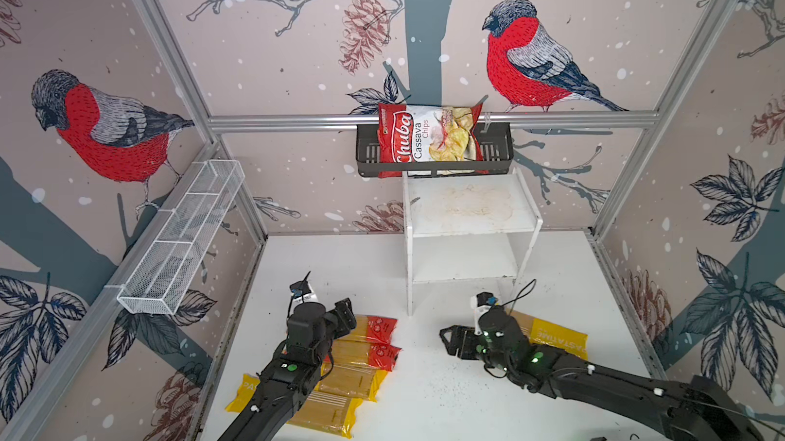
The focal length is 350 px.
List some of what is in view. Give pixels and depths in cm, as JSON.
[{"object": "white wire mesh basket", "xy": [188, 228], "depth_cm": 81.7}, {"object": "white two-tier shelf", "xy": [479, 229], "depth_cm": 78.2}, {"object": "red cassava chips bag", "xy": [407, 132], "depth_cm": 88.1}]
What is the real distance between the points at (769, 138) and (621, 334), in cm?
55.5
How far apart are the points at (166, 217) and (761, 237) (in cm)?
120.9
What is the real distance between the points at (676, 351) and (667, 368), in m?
0.070
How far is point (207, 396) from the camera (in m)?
0.926
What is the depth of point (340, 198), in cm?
118.6
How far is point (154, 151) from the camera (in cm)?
79.1
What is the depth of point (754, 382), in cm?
70.1
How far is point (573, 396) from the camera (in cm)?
56.7
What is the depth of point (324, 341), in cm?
65.6
